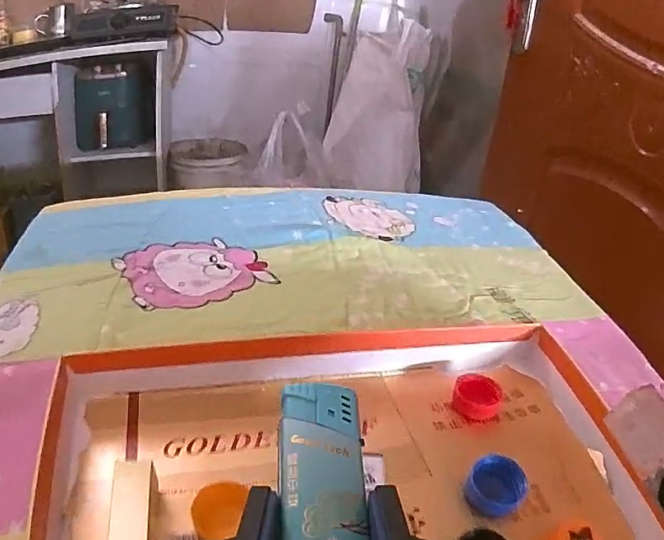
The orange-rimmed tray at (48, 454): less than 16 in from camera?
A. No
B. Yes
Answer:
B
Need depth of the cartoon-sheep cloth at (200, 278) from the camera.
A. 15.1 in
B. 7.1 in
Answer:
A
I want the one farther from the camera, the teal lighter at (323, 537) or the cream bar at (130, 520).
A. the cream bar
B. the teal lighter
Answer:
A
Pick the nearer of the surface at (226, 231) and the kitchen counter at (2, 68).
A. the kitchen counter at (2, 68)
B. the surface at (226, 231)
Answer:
B
